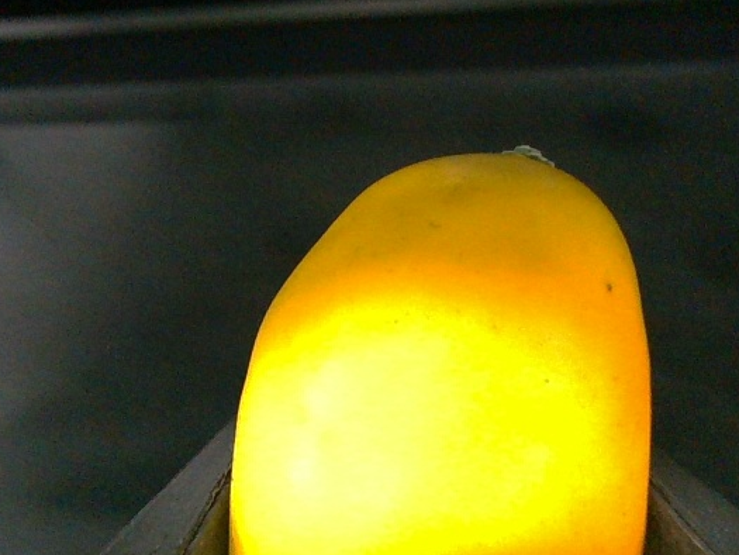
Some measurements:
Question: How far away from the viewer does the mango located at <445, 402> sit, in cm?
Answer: That's 6 centimeters.

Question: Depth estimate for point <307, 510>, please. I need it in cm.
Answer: It's about 6 centimeters away.

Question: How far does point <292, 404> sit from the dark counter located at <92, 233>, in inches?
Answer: Approximately 20 inches.

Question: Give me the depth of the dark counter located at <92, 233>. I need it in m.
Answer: It's about 0.51 meters away.

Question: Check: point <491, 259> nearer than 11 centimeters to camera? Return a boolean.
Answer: True

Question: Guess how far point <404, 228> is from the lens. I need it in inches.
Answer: 3 inches.

